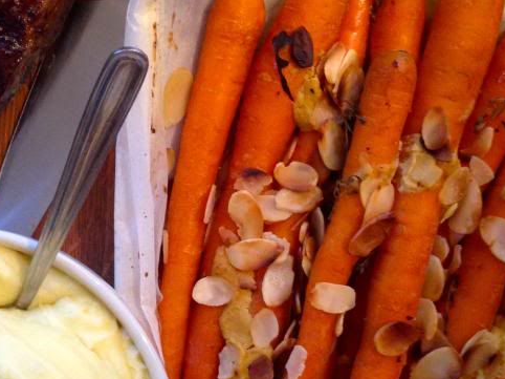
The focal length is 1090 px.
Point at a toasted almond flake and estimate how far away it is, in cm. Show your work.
Location: (468, 209)
Edges: (460, 234), (476, 181)
Size in the image = √((476 - 460)² + (234 - 181)²) = 55 px
Physical size ≈ 2.1 cm
Depth = focal length · physical size / size in the image = 1090 · 2.1 / 55 = 41.6 cm
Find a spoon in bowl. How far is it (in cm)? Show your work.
Location: (85, 158)
Edges: (21, 306), (132, 48)
Size in the image = √((132 - 21)² + (306 - 48)²) = 281 px
Physical size ≈ 9.4 cm
Depth = focal length · physical size / size in the image = 1090 · 9.4 / 281 = 36.5 cm
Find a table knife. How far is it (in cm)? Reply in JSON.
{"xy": [63, 104], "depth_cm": 41.9}
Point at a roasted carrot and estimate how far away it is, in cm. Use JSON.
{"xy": [416, 219], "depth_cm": 41.0}
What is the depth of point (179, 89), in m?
0.43
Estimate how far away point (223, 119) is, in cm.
42.5
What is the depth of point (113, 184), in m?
0.42
